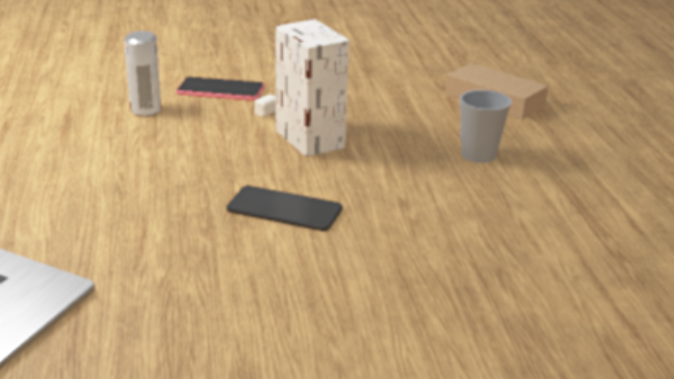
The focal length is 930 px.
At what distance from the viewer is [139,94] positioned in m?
1.516

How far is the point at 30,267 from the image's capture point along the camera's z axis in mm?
1120

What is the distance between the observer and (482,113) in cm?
137.7

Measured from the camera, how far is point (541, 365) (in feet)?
3.348

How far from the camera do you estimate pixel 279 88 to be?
145.9 centimetres

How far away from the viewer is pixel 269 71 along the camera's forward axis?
5.662ft
